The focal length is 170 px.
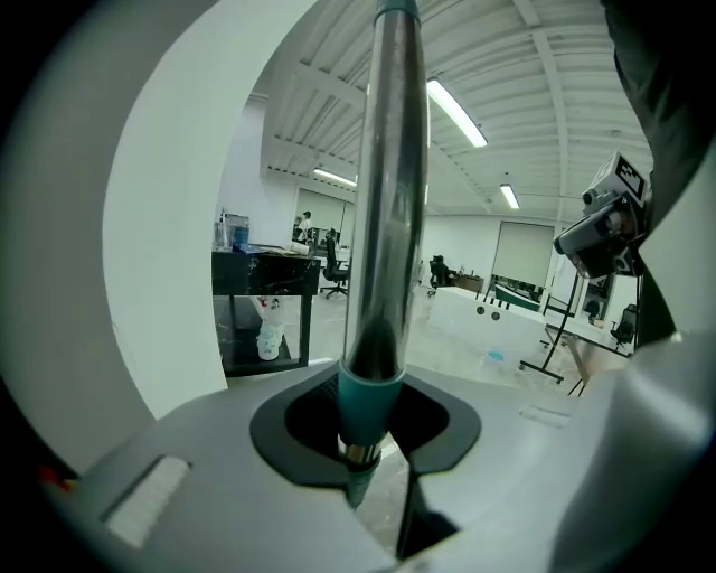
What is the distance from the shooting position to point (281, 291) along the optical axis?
0.595 m

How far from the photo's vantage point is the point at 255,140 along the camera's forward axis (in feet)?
11.549

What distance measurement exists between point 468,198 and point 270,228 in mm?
5680

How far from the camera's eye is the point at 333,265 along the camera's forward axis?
110.74 inches

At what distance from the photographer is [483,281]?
444.3 centimetres

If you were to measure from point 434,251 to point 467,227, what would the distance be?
50.64 inches

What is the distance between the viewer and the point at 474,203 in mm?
3883

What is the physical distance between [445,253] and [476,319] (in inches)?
146.45

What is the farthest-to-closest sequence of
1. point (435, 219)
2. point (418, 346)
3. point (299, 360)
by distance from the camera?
point (435, 219) > point (418, 346) > point (299, 360)

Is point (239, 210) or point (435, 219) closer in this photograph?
point (239, 210)

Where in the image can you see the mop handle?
(386,202)

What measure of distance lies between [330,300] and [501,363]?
8.500ft

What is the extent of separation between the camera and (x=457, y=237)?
15.862ft

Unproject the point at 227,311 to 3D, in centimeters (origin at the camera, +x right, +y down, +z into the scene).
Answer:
(-98.2, 22.0, 104.5)

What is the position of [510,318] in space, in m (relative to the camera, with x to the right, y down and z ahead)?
(1.769, 0.431, 1.572)

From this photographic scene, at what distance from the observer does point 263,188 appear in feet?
13.608

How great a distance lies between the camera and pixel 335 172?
3.682 metres

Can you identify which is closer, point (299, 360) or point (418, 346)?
point (299, 360)
